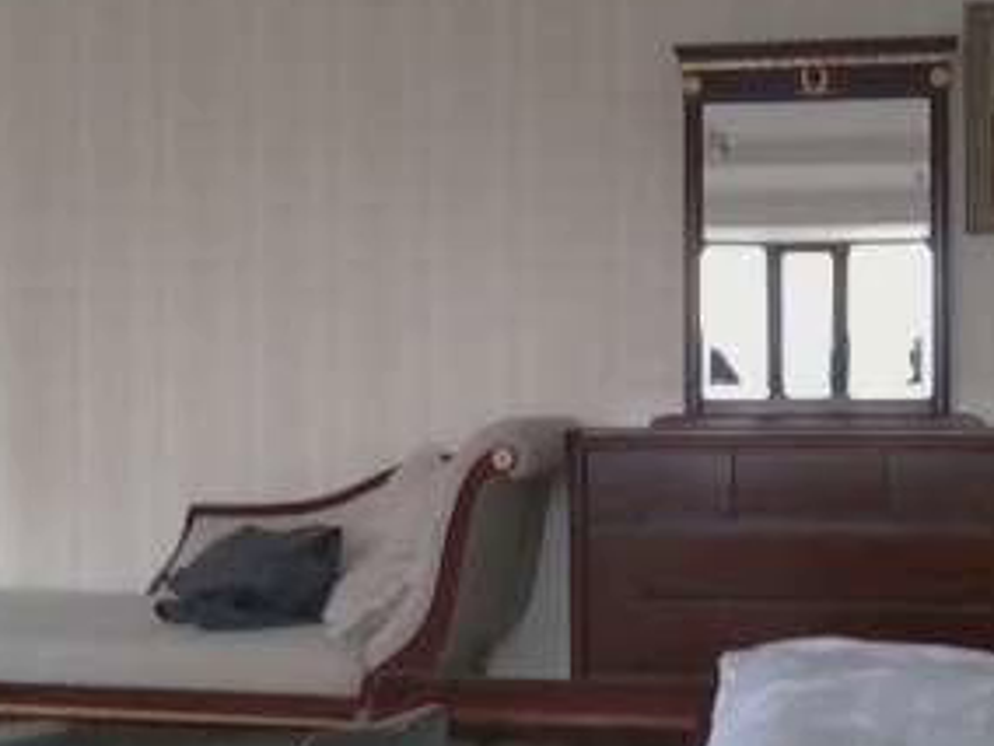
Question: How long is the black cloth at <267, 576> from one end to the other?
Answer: 0.42 m

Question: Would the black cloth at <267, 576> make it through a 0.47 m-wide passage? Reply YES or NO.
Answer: YES

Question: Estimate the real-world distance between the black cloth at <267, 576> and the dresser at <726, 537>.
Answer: 1.12 m

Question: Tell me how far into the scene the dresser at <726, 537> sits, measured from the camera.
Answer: 3.28 m

